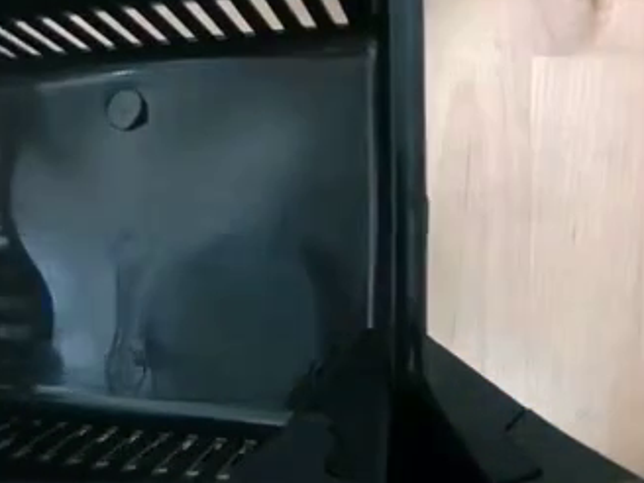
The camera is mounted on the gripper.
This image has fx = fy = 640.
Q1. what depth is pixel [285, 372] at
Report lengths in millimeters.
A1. 180 millimeters

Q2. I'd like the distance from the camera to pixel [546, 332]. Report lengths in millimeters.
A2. 275 millimeters

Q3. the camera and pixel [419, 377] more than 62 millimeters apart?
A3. Yep

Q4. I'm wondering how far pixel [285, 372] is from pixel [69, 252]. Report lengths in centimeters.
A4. 7.7 centimeters

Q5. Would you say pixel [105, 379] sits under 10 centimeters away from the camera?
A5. Nope

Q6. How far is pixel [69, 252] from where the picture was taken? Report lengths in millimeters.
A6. 196 millimeters

